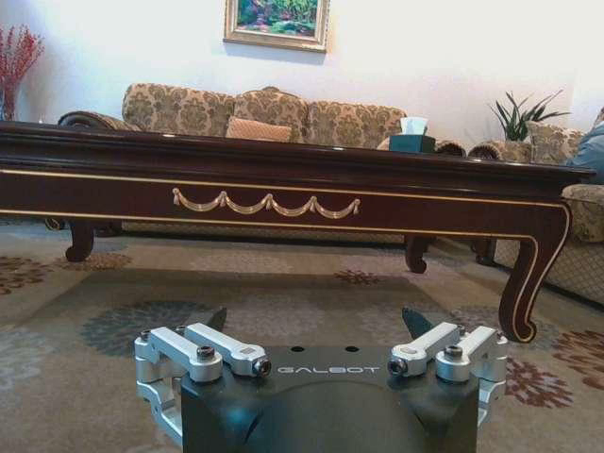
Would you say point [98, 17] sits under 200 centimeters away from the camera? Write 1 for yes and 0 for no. 0
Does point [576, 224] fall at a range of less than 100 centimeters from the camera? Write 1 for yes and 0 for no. 0
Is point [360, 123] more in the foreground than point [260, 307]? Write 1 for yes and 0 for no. 0
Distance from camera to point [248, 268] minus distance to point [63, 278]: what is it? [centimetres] 31 centimeters more distance.
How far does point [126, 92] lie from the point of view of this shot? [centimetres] 254 centimeters, roughly.
